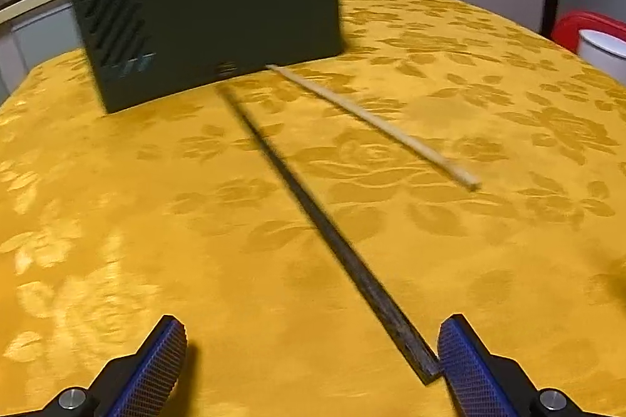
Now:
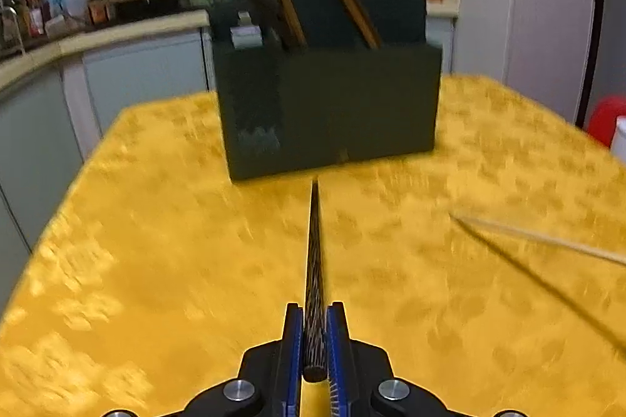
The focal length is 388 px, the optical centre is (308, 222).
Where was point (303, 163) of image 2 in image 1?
[184, 83]
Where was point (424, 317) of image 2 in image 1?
[287, 242]
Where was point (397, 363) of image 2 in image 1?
[233, 311]
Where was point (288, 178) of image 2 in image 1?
[164, 99]
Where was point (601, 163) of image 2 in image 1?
[560, 61]
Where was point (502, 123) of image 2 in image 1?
[438, 24]
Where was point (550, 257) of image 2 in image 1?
[489, 158]
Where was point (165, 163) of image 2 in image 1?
[50, 107]
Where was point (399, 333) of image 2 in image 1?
[245, 266]
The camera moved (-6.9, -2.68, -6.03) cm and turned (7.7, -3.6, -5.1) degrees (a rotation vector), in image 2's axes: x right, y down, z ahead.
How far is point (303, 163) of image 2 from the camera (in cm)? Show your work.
Same point in image 1: (184, 83)
Lens distortion: too large to triangulate
Depth ≈ 35.4 cm
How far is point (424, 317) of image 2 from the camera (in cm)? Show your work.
Same point in image 1: (287, 242)
Lens distortion: too large to triangulate
Depth ≈ 21.6 cm
